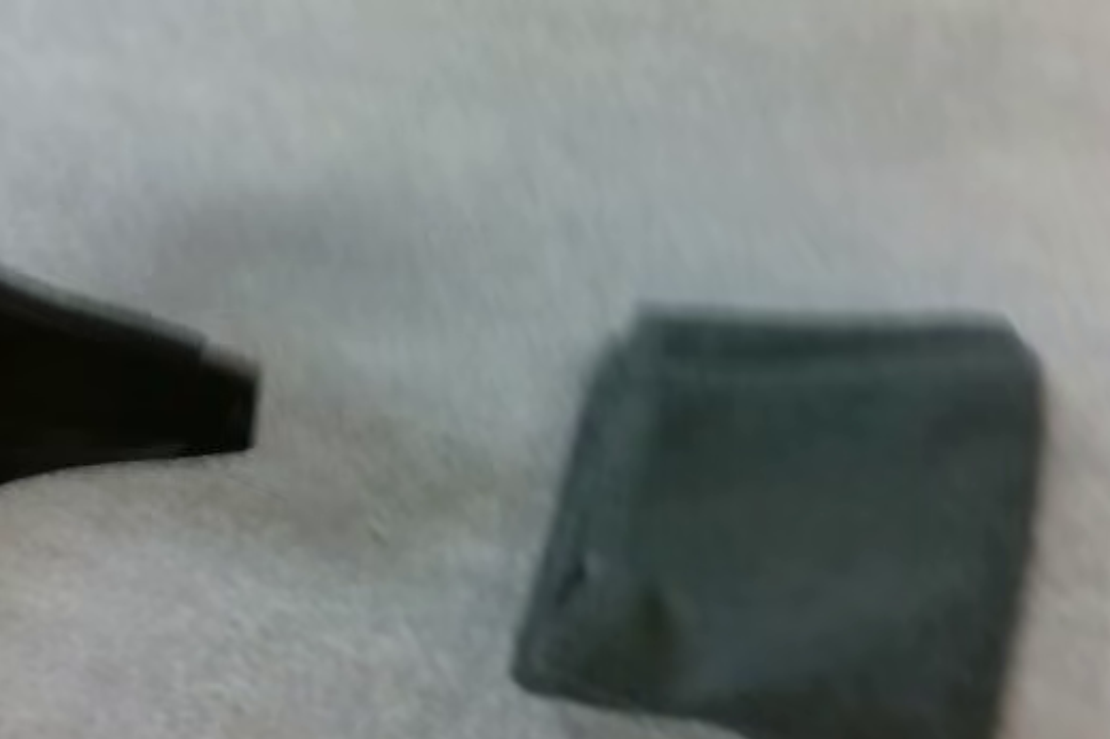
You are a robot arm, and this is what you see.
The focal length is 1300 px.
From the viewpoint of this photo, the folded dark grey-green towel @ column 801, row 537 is 42 cm away.
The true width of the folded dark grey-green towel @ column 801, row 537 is 15 cm.
